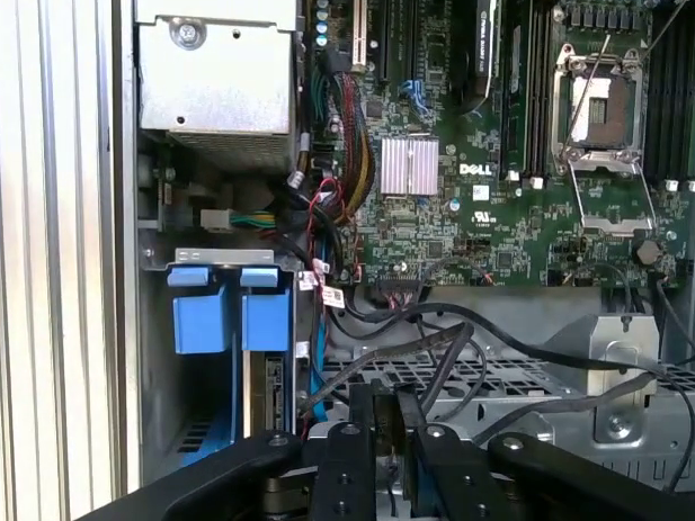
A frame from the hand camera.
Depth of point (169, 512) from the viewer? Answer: I'd say 8.2 cm.
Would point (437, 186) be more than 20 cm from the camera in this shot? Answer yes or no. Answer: Yes.
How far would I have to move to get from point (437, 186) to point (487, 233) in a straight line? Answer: They're about 5.6 cm apart.
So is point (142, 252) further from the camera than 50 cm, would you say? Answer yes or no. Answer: No.
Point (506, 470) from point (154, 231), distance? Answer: Just about 17.7 cm.
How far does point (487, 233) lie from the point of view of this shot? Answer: Point (487, 233) sits about 35.5 cm away.
